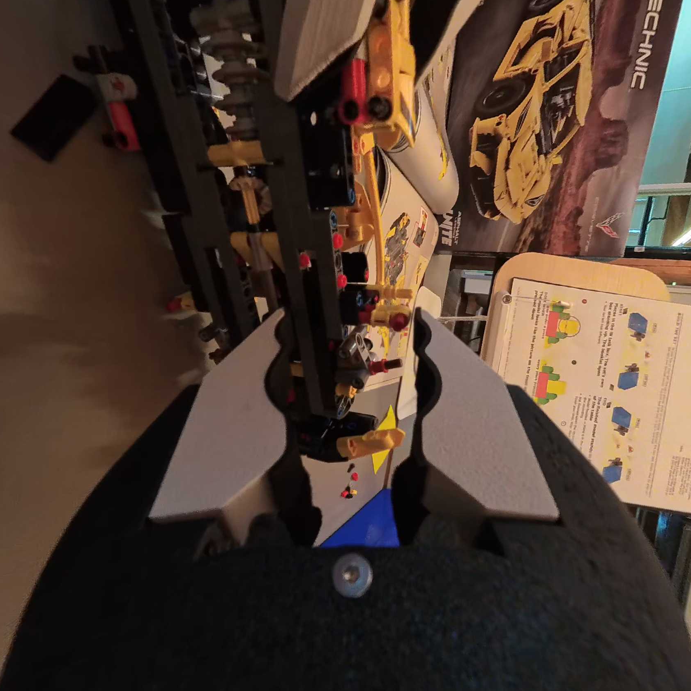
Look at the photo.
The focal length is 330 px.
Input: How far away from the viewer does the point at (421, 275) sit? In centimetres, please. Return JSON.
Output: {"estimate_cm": 50.5}
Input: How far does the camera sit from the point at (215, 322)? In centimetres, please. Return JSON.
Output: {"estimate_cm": 16.5}
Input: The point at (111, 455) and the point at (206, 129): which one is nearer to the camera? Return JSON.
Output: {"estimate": "point at (206, 129)"}
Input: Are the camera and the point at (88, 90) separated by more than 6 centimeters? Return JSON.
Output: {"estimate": true}
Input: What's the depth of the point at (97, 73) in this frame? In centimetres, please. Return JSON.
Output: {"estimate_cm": 12.6}
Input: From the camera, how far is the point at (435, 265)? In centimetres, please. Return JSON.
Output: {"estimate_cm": 59.0}
